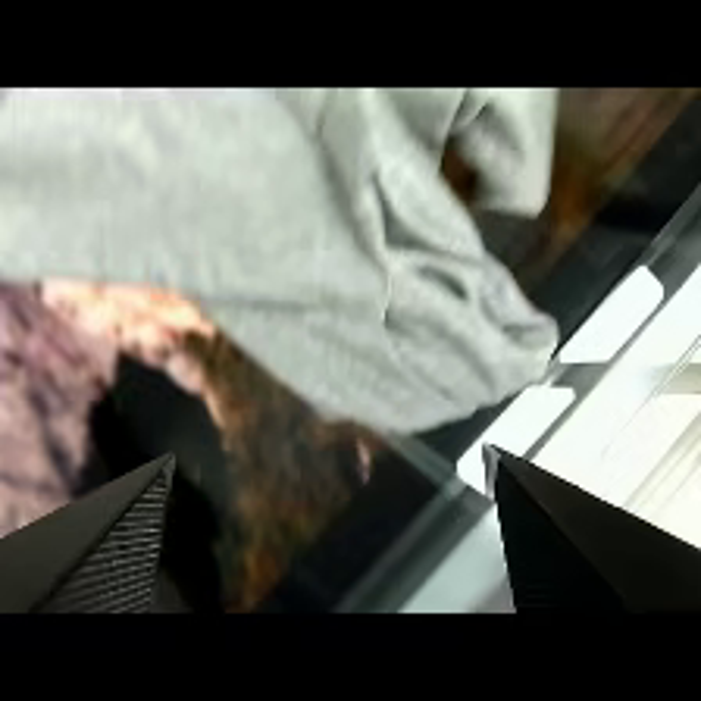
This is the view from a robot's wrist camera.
[request] Need the closer of pixel (x=452, y=176) and pixel (x=111, y=139) to the camera.
A: pixel (x=452, y=176)
B: pixel (x=111, y=139)
[reply] B
[request] Estimate the distance from the camera to pixel (x=208, y=420).
A: 37.3 cm
B: 179.7 cm
C: 17.0 cm
D: 81.9 cm
[reply] A
[request] Pixel (x=392, y=136) — depth?
A: 69.7 cm
B: 36.6 cm
[reply] B
[request] Work out how far pixel (x=402, y=499) is from the camera's viewpoint.
A: 92.3 cm
B: 198.9 cm
C: 42.8 cm
[reply] C
